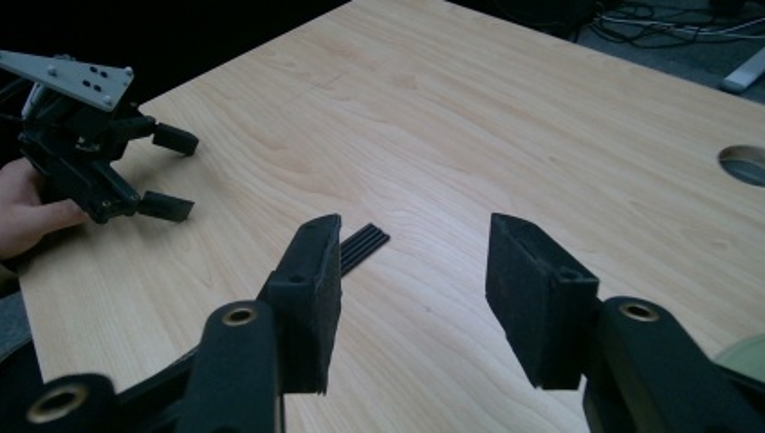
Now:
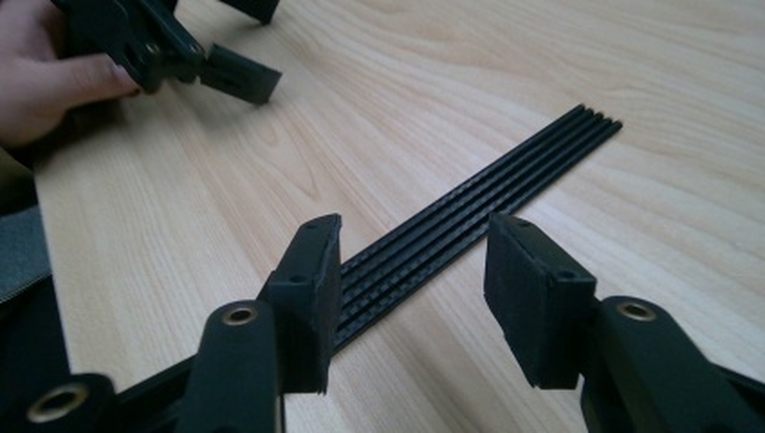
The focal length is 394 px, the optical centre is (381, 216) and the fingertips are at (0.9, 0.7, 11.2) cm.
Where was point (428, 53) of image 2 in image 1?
[292, 182]
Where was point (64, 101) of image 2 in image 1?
[43, 230]
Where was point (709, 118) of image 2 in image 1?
[438, 230]
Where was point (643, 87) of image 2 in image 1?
[410, 209]
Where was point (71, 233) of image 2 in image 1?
[47, 318]
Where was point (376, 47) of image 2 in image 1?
[260, 177]
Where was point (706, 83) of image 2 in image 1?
[443, 207]
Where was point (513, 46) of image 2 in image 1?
[344, 178]
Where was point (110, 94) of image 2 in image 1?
[76, 223]
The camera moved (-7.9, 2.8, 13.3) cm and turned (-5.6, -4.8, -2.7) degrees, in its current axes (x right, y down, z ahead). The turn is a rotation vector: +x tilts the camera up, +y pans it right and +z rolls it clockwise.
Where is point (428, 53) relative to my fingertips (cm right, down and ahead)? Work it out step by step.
Match in image 1: (292, 182)
Lens distortion: small
Corrected for the turn = (292, 182) rotated by (5.6, 4.8, 2.7) degrees = (328, 140)
Disparity in x = 328 - 428 = -100 px
Pixels from centre = 328 - 381 = -53 px
Depth = (focal length * move right - pixels from centre * move ahead) / disparity = (394 * (-7.9) - (-53) * 13.3) / (-100) = (-3112.6 - (-704.9)) / (-100) = -2407.7 / (-100) = 24.1 cm
Right of the camera = (x - centre x) * depth / focal length = (428 - 381) * 24.1 / 394 = 2.9 cm
Down from the camera = (y - centre y) * depth / focal length = (53 - 216) * 24.1 / 394 = -10.0 cm
Offset = (right, down, depth) - fingertips = (2.9, -10.0, 24.1) - (0.9, 0.7, 11.2) = (2.0, -10.7, 12.9) cm
Is that point where the fingertips would close? no
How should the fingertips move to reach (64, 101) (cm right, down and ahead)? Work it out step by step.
Match in image 1: (43, 230)
Lens distortion: small
Corrected for the turn = (43, 230) rotated by (5.6, 4.8, 2.7) degrees = (96, 178)
Disparity in y = 178 - 101 = 77 px
Pixels from centre = 178 - 216 = -38 px
Depth = (focal length * move down - pixels from centre * move ahead) / disparity = (394 * 2.8 - (-38) * 13.3) / 77 = (1103.2 - (-505.4)) / 77 = 1608.6 / 77 = 20.9 cm
Right of the camera ≈ -17.1 cm
Down from the camera ≈ -6.1 cm
Offset = (right, down, depth) - fingertips = (-17.1, -6.1, 20.9) - (0.9, 0.7, 11.2) = (-18.0, -6.8, 9.7) cm
Is that point where the fingertips would close? no
